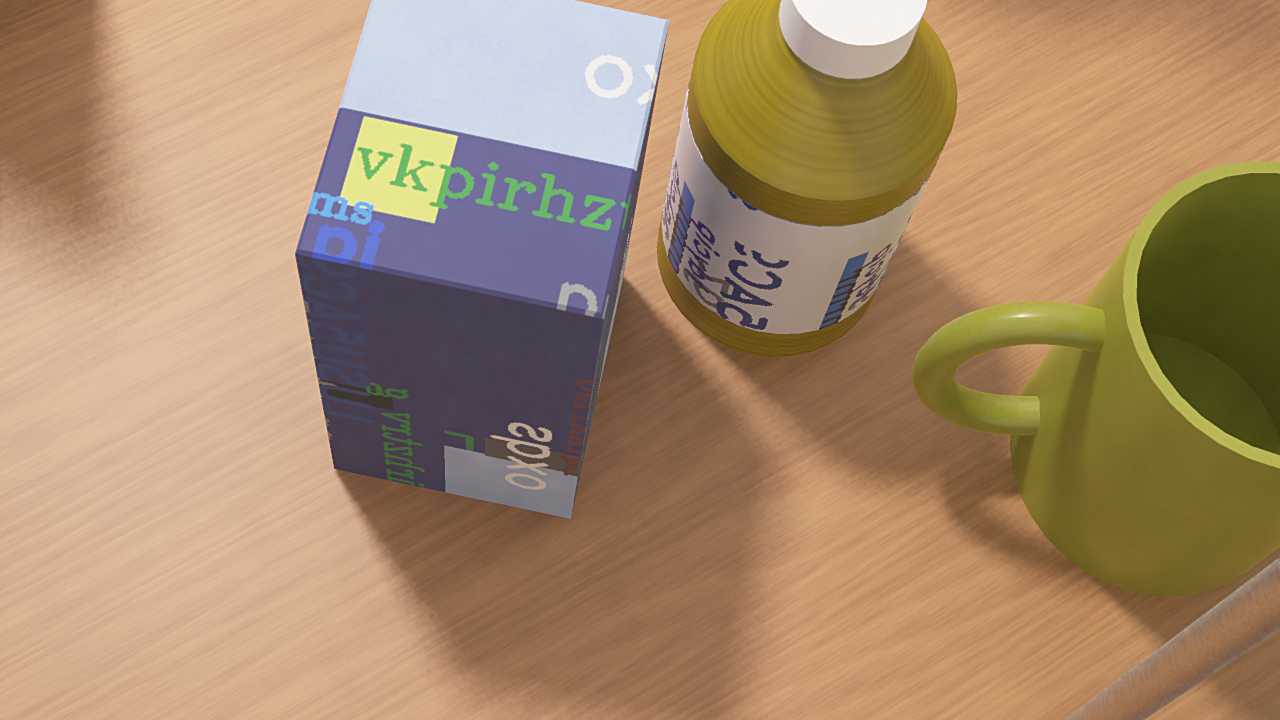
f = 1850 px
For my depth test, please say which of the mug at (x=1116, y=408) and the spot at pixel (x=79, y=11) is the farther object.
Between the spot at pixel (x=79, y=11) and the mug at (x=1116, y=408), the one that lies farther from the camera is the spot at pixel (x=79, y=11).
What's the depth to the spot at pixel (x=356, y=199), in cm?
The camera sees the spot at pixel (x=356, y=199) at a depth of 36.6 centimeters.
The bottle at (x=800, y=166) is how far from the camera, in cm?
The depth at the bottle at (x=800, y=166) is 41.2 centimeters.
Who is nearer to the camera, the spot at pixel (x=515, y=431) or the box at (x=477, y=240)?
Checking the spot at pixel (x=515, y=431) against the box at (x=477, y=240), the one with less depth is the box at (x=477, y=240).
From this vantage point, how far off is the spot at pixel (x=868, y=39), in cm?
The image puts the spot at pixel (x=868, y=39) at a depth of 38.8 centimeters.
